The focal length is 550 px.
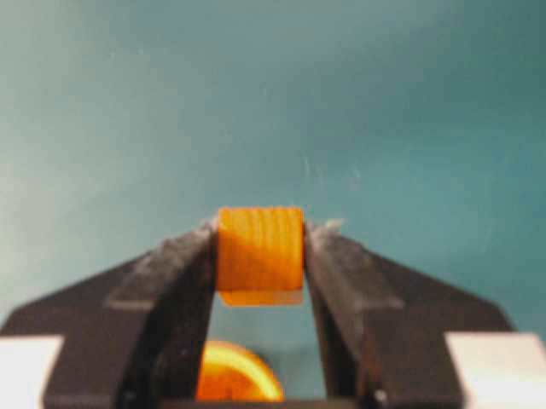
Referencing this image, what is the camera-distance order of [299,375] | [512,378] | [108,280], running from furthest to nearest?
[299,375], [108,280], [512,378]

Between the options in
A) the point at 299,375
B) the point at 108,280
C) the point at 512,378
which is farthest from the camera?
the point at 299,375

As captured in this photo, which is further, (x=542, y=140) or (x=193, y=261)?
(x=542, y=140)

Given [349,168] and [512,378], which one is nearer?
[512,378]

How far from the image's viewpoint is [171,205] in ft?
0.842

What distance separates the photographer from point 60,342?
81 mm

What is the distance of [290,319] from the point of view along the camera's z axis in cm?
24.2

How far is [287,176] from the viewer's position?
0.851ft

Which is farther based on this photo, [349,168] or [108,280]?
[349,168]

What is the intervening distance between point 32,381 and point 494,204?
0.231 meters

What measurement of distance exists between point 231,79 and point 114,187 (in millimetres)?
77

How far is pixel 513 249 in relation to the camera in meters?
0.256

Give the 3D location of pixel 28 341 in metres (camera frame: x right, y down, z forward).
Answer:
(-0.035, 0.019, 0.081)

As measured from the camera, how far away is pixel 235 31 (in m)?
0.279

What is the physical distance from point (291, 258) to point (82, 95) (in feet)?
0.576

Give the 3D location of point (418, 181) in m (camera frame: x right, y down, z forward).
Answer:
(0.071, -0.015, 0.264)

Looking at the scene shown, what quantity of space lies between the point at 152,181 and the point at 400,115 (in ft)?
0.404

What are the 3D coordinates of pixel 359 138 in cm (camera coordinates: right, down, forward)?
(4.3, -3.6, 26.7)

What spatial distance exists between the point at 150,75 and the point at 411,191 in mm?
138

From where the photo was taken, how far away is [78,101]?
267 mm

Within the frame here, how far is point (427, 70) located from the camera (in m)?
0.277

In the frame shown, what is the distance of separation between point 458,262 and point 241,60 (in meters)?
0.142

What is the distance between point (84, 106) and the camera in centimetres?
26.6
